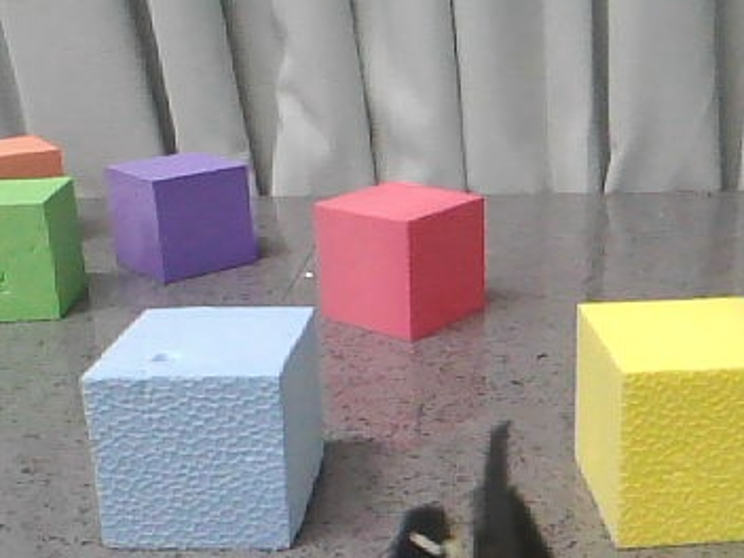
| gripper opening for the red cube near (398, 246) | 3.2 inches. |
